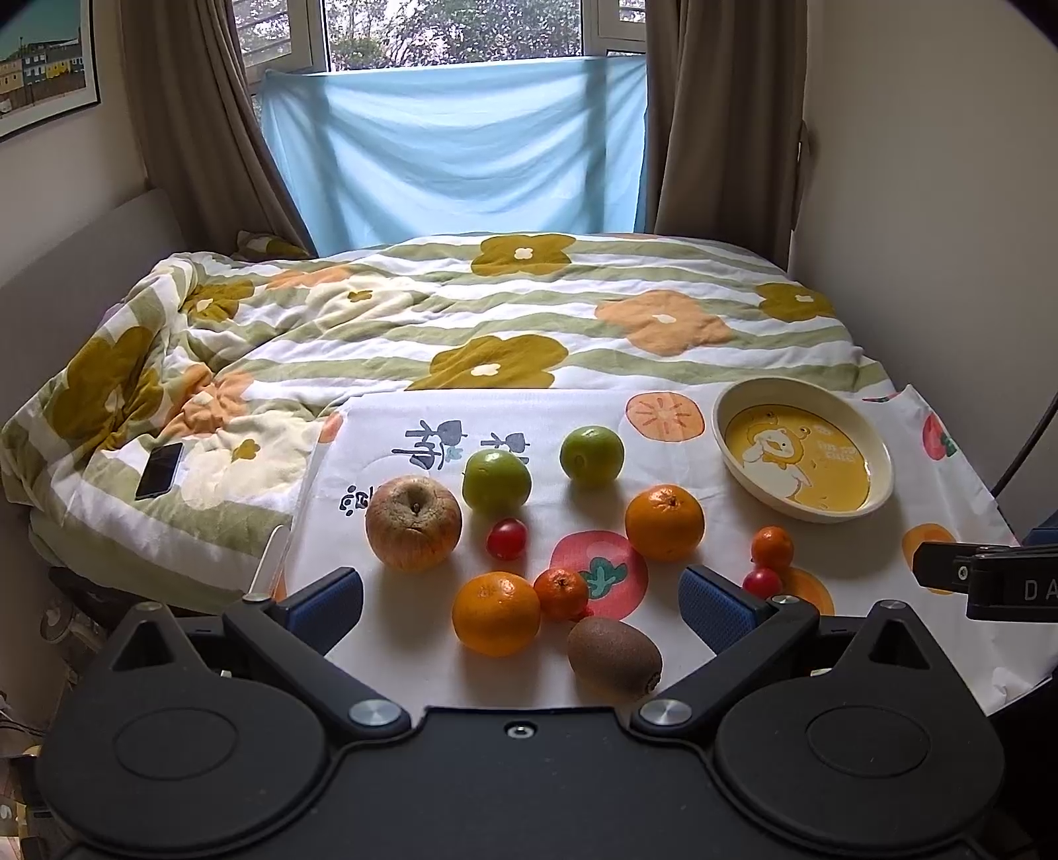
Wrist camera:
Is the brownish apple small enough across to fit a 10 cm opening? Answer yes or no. yes
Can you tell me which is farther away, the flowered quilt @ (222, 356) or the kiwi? flowered quilt
